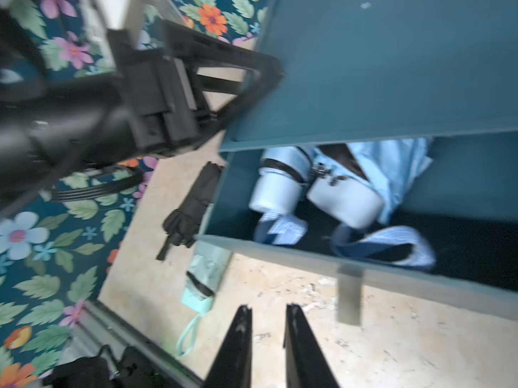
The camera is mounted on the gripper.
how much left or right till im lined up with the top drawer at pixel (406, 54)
7.5 cm right.
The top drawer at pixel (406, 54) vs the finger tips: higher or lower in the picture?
Higher.
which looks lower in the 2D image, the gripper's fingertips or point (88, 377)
Point (88, 377).
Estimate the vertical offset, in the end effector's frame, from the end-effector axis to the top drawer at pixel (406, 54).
8.8 cm up.
